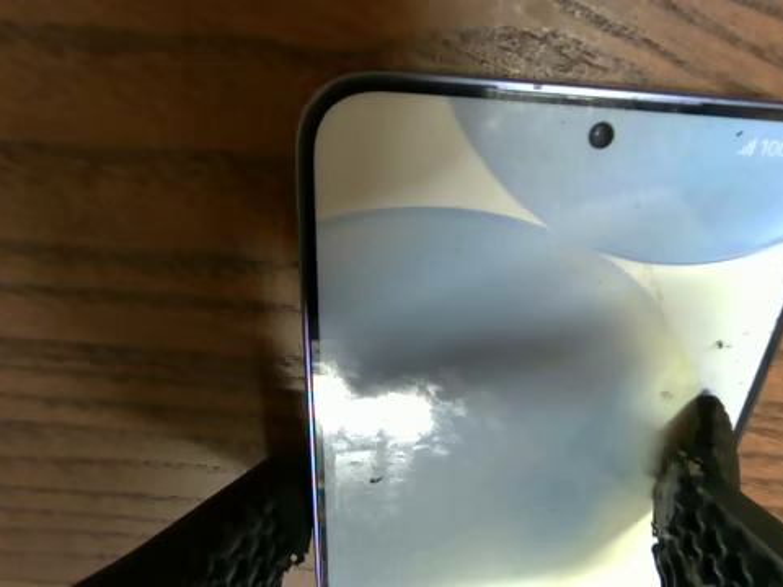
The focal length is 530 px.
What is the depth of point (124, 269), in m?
0.076
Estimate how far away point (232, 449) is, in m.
0.093
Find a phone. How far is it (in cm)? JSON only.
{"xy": [561, 233], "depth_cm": 7.9}
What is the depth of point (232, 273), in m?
0.079
